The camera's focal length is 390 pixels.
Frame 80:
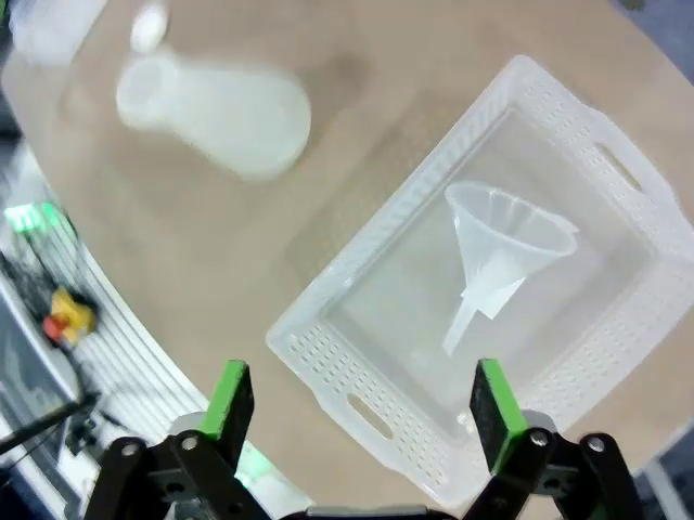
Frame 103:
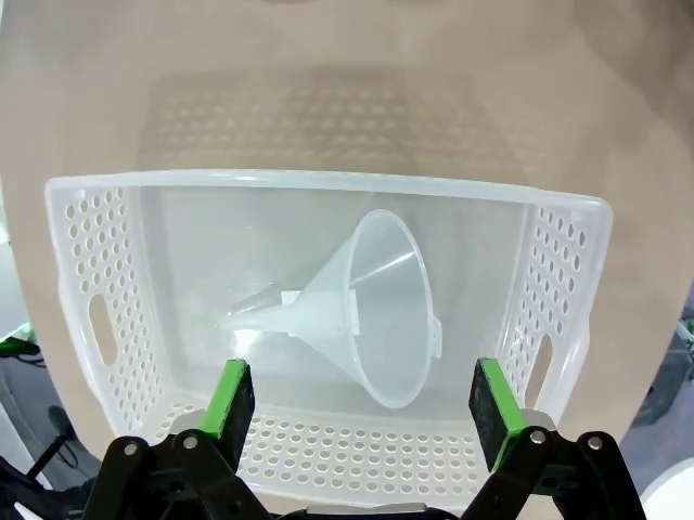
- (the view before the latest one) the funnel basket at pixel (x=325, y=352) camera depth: 0.331 m
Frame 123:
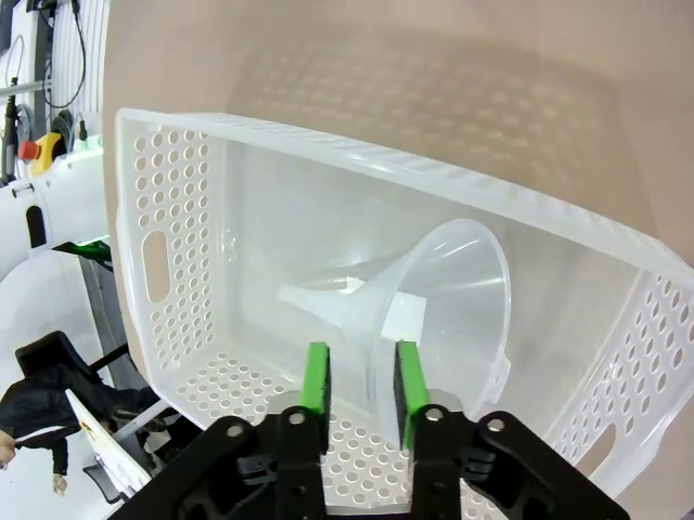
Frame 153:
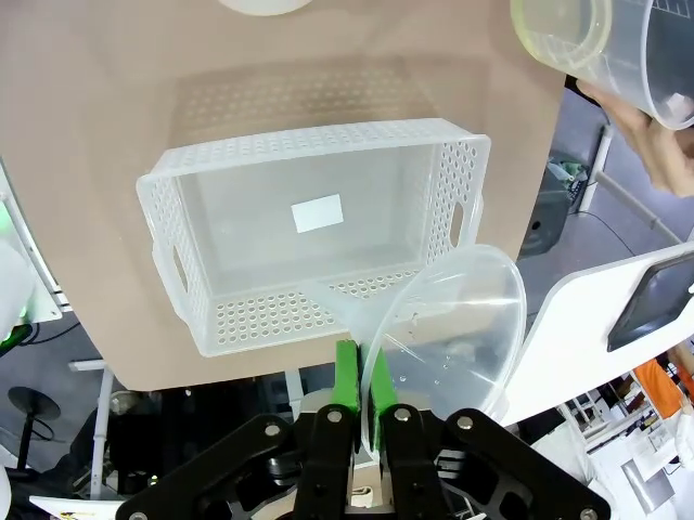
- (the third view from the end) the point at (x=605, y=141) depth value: 0.198 m
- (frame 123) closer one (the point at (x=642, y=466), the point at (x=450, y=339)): the point at (x=642, y=466)
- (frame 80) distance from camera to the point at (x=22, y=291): 0.674 m
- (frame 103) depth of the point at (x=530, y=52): 0.187 m
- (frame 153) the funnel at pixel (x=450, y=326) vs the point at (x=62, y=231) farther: the point at (x=62, y=231)
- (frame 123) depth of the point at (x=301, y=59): 0.198 m
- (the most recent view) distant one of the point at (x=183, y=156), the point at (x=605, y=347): the point at (x=605, y=347)
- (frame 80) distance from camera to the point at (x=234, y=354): 0.397 m
